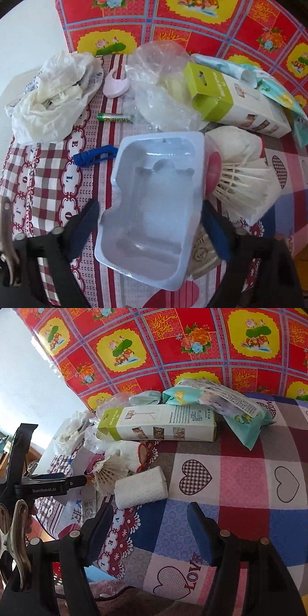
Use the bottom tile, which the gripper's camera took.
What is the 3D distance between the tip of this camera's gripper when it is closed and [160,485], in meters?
0.074

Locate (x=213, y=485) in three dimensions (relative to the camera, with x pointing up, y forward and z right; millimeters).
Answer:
(-32, 191, 82)

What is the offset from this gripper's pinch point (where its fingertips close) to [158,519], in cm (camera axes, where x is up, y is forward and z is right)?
(-3.9, 6.4, 0.8)

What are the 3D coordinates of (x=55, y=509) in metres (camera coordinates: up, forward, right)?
(-0.109, 0.270, -0.228)

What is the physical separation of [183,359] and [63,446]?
369 mm

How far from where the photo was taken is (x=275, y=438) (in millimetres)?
185

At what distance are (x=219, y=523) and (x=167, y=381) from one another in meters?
0.320

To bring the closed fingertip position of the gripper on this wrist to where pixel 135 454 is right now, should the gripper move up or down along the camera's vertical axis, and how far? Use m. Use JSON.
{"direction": "up", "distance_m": 0.054}

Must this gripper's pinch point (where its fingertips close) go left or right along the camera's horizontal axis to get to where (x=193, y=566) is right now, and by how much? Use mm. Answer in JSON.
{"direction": "right", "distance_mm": 50}

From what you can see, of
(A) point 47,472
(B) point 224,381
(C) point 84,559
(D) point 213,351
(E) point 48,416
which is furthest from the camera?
(E) point 48,416

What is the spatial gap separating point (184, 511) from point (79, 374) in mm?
428

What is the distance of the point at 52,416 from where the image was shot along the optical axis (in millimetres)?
546

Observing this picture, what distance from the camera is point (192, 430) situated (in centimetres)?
21.7

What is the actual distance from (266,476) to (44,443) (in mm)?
1172

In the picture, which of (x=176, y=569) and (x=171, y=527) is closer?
(x=176, y=569)

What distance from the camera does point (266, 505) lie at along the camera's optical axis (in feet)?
0.476

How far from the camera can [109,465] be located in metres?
0.227

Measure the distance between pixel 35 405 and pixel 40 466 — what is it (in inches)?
14.12

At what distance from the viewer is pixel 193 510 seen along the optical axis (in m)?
0.104

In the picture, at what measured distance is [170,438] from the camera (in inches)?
9.73

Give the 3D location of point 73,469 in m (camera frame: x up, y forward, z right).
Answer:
(-0.012, 0.235, -0.145)

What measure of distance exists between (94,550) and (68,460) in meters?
0.347

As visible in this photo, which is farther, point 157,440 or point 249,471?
point 157,440

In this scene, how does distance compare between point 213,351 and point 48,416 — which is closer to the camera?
point 213,351

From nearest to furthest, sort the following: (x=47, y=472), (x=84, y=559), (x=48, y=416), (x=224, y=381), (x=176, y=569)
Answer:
(x=84, y=559) → (x=176, y=569) → (x=224, y=381) → (x=47, y=472) → (x=48, y=416)

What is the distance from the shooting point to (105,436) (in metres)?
0.281

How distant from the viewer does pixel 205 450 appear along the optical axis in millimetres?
226
